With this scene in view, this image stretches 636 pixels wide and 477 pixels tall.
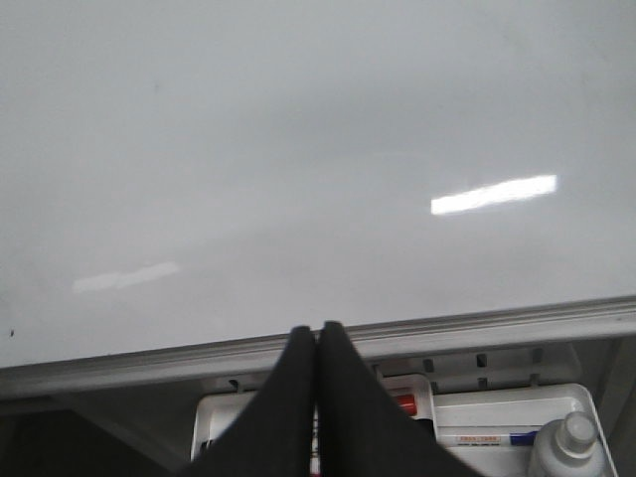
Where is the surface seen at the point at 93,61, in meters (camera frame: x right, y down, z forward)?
(-0.128, -0.093, 0.274)

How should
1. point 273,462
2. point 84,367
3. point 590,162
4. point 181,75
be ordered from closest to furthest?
1. point 273,462
2. point 590,162
3. point 181,75
4. point 84,367

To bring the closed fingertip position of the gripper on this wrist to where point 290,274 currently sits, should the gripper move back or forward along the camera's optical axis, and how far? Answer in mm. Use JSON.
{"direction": "forward", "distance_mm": 152}

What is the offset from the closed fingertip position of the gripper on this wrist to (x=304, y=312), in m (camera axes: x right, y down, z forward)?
(-0.010, 0.015, 0.153)

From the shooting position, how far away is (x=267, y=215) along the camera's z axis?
26.7 centimetres

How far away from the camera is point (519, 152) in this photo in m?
0.24

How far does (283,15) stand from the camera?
0.829 feet

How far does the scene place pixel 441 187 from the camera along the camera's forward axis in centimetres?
24.9

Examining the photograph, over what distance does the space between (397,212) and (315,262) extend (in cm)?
5.2

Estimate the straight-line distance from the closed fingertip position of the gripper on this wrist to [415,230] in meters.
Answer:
0.15

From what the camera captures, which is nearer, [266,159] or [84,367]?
[266,159]

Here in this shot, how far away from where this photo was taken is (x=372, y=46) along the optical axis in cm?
24.7

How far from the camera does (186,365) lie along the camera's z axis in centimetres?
28.5

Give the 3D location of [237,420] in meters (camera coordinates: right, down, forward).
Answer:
(-0.013, 0.029, 0.075)

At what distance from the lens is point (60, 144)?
0.932 feet

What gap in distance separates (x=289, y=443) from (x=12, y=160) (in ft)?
0.97

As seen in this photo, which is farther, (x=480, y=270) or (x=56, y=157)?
(x=56, y=157)

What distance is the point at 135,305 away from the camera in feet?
0.95

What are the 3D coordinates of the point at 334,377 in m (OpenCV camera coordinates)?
(0.002, 0.026, 0.087)

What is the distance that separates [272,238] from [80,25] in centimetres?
15.9

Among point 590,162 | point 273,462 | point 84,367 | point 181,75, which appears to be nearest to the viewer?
point 273,462

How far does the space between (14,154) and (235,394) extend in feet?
0.84

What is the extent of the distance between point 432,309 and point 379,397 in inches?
7.24

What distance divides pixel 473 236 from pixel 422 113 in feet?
0.22

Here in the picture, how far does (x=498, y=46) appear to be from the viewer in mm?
236

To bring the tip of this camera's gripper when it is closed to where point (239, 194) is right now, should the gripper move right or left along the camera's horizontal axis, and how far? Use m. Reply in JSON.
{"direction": "left", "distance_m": 0.046}

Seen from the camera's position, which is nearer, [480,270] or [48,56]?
[480,270]
